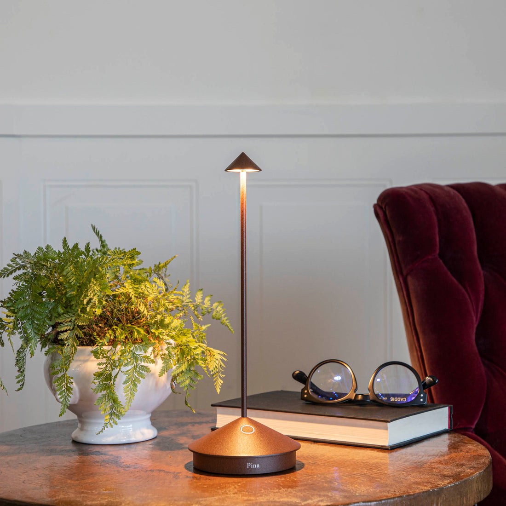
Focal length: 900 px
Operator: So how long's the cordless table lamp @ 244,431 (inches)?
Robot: 10.9 inches
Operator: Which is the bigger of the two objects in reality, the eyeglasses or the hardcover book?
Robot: the hardcover book
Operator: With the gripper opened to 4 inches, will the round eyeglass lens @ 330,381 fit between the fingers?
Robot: yep
